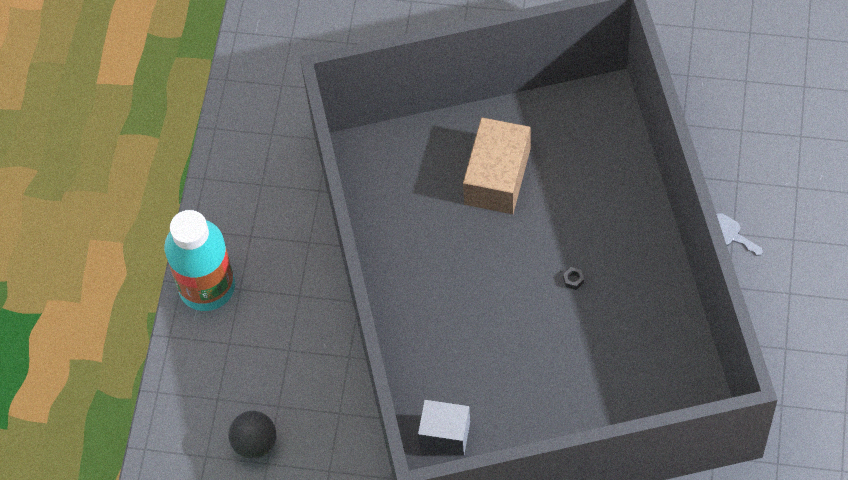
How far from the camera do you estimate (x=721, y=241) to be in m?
1.684

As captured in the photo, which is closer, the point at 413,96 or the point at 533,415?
the point at 533,415

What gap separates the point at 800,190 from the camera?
1.838m

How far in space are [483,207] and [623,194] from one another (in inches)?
4.87

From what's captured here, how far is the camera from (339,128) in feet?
6.176

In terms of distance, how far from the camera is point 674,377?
1.758m

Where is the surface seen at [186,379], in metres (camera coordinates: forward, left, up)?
(1.782, 0.202, -0.119)

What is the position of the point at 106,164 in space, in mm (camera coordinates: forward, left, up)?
(2849, 432, 103)

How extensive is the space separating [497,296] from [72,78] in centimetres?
127.4

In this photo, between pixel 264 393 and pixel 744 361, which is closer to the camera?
pixel 744 361

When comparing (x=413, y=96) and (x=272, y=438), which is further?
(x=413, y=96)

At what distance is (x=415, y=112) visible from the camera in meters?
1.887

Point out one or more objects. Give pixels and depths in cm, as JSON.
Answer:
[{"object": "ball", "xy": [252, 434], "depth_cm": 171.4}, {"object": "box", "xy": [496, 165], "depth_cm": 181.5}]

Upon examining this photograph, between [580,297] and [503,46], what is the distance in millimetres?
229

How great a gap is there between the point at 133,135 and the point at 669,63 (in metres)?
1.146

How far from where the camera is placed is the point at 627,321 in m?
1.784

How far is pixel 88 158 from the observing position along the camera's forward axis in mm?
2855

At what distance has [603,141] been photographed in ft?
6.127
